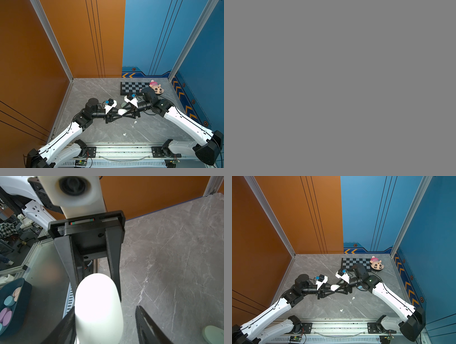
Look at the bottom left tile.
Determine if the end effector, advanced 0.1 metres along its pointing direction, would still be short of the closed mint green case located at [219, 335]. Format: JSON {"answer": false}
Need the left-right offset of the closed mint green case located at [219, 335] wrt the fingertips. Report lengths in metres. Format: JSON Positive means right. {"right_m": 0.264}
